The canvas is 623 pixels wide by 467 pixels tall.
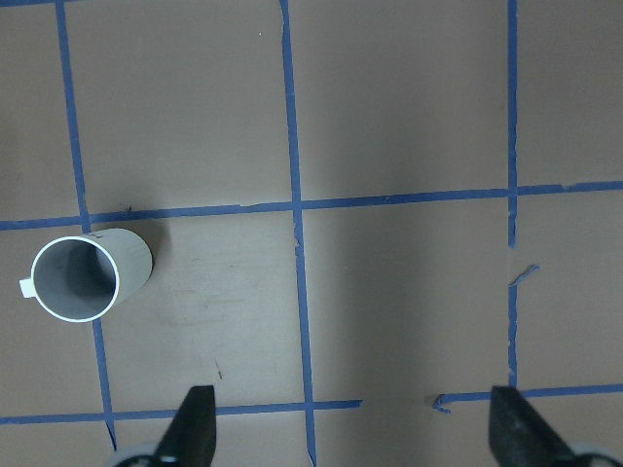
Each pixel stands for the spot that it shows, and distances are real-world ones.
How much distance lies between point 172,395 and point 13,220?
0.270 meters

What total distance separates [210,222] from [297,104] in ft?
0.528

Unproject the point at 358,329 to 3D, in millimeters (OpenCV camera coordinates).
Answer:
(49, 111, 518)

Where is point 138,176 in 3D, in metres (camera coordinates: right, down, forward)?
(-0.196, -0.062, 0.498)

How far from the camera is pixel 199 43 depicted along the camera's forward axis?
0.478 metres

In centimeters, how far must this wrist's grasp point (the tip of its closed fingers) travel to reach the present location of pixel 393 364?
38.3

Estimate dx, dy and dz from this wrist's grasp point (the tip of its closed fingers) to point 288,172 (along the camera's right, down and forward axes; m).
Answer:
(-0.042, -0.125, 0.335)

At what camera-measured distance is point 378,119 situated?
1.599 ft

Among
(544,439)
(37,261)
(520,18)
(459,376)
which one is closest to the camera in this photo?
(544,439)

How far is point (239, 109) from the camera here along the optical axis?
1.598ft

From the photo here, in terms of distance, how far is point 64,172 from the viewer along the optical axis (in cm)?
49.7

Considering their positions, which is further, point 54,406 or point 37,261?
point 54,406

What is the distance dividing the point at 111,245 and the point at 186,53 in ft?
0.713

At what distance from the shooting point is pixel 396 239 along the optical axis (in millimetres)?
505

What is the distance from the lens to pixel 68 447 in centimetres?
54.0

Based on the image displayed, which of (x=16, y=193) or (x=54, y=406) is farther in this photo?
(x=54, y=406)

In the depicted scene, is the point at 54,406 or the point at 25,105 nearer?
the point at 25,105

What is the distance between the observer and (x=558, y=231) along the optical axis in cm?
50.2

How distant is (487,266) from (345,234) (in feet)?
0.539

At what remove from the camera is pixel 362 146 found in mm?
491

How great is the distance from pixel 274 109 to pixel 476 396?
40.3 centimetres

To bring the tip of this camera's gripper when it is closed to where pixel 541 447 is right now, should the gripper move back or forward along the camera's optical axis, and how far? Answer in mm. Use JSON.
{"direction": "back", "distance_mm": 48}

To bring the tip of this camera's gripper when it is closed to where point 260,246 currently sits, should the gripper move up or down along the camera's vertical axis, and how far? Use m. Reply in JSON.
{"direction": "up", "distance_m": 0.043}

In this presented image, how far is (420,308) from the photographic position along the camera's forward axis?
51.5 centimetres

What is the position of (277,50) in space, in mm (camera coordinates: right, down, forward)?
(-40, -194, 479)

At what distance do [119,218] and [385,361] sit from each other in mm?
345

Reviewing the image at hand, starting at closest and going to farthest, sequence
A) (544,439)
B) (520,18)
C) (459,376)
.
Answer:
(544,439) < (520,18) < (459,376)
